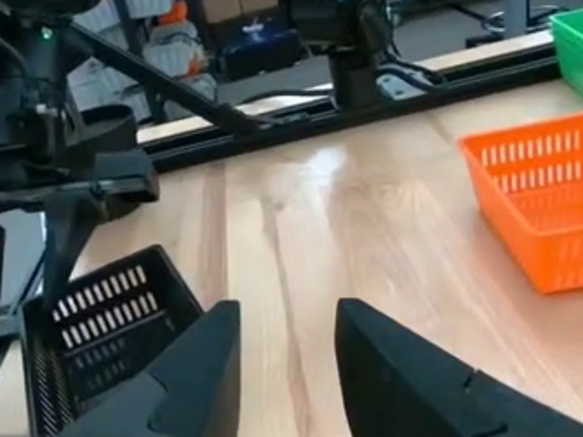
Prompt: From the viewpoint of the camera, is the black basket at (127, 307) to the right or left of the orange basket at (568, 201)?
Response: left

Prompt: Would moving the gripper ahead by 40 centimeters carry its fingertips past the black basket at (127, 307)? (yes/no)
Response: yes

Prompt: With respect to the image's vertical axis, is the orange basket at (568, 201) displaced down or up from the black basket at (127, 307)?
Response: up

